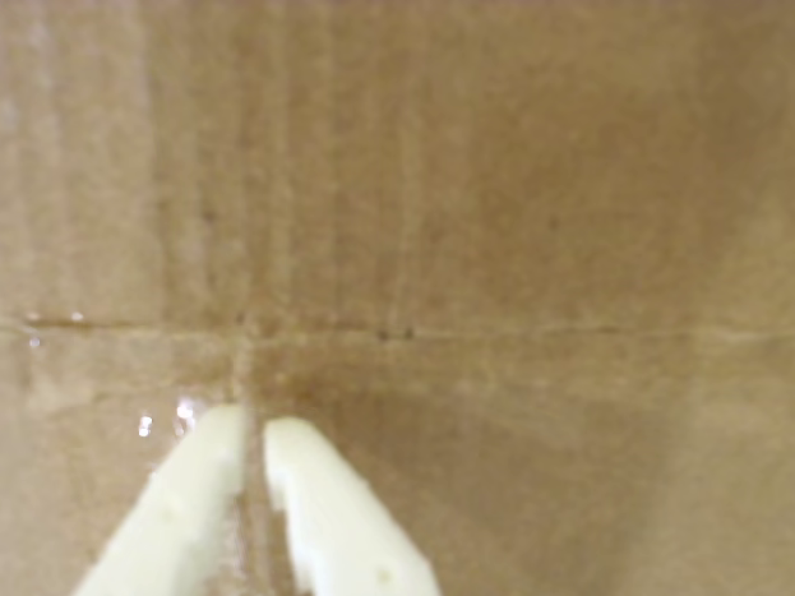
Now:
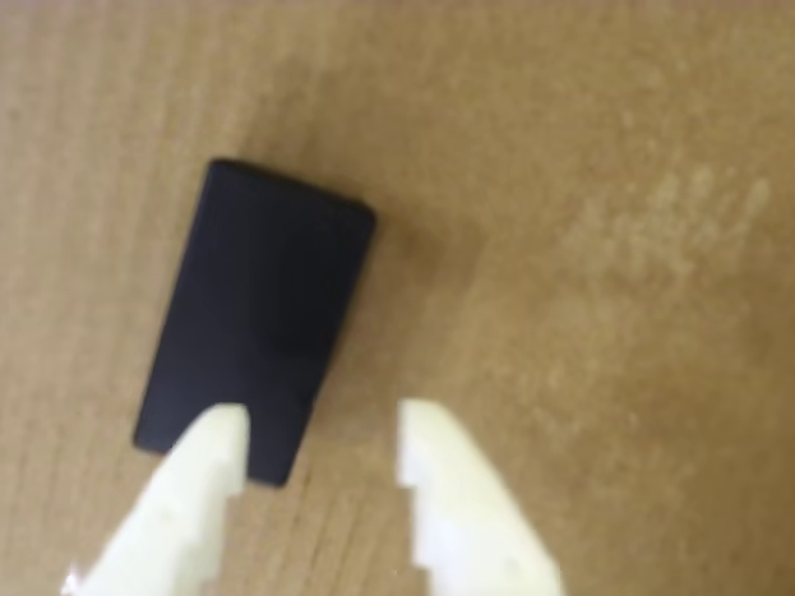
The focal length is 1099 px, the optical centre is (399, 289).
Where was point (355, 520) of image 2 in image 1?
out of view
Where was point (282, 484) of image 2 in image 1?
out of view
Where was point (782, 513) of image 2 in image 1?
out of view
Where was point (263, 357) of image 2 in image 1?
out of view
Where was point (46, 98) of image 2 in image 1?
out of view
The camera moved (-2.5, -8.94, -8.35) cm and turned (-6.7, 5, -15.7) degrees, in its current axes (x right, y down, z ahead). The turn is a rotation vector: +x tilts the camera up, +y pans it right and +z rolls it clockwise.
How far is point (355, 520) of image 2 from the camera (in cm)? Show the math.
In image 1: out of view, so can't triangulate
Estimated depth: about 13.8 cm
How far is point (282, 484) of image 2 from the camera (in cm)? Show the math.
In image 1: out of view, so can't triangulate
Estimated depth: about 11.7 cm
